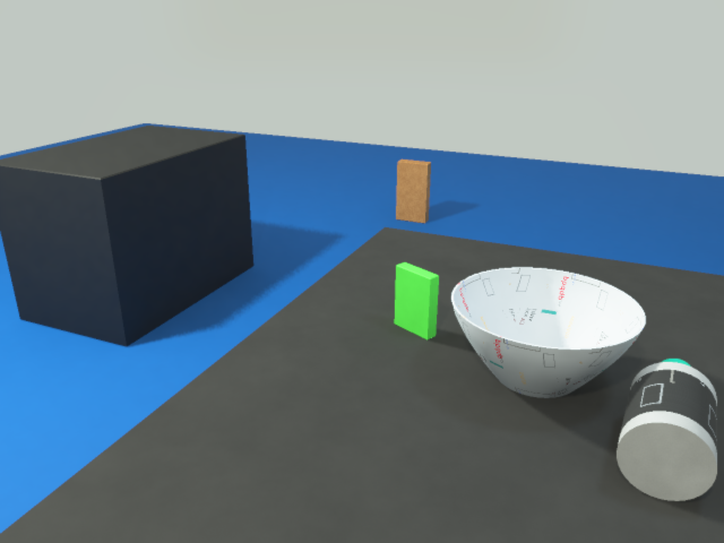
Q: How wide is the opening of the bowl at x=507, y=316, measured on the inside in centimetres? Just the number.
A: 17
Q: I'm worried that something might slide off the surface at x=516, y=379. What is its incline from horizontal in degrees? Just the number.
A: 54
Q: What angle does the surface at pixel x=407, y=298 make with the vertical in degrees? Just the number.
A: 0
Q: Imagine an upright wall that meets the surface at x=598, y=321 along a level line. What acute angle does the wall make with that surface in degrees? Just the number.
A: 31
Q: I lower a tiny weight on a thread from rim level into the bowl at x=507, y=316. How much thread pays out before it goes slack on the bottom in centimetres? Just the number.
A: 7
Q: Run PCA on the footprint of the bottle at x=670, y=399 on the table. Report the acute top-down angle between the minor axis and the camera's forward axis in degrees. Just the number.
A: 63
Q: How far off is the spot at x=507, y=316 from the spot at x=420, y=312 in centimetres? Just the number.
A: 9
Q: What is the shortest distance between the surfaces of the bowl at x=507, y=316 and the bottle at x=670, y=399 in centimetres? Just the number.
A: 2
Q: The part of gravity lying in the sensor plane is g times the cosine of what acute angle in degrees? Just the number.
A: 23
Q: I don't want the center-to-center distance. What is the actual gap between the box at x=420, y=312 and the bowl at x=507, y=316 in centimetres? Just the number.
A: 3
